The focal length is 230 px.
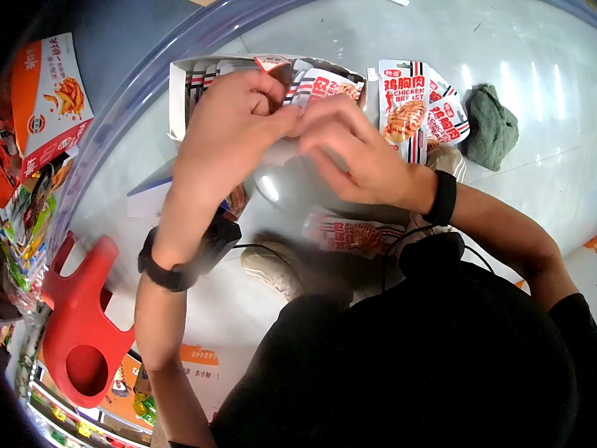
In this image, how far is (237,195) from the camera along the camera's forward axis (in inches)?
15.35

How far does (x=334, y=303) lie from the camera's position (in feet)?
1.487

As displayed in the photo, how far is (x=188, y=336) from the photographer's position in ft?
2.907

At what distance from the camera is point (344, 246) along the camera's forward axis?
17.89 inches

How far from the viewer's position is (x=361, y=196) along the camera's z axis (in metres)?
0.218

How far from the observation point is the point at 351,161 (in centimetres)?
18.2

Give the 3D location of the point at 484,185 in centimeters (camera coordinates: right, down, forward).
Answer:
(37.5, -8.1, 34.9)

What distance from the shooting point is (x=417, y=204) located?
221 mm

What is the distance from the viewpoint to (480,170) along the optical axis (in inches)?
13.46

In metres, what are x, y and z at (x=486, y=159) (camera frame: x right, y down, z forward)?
(0.317, -0.113, 0.282)

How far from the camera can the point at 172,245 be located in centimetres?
15.3
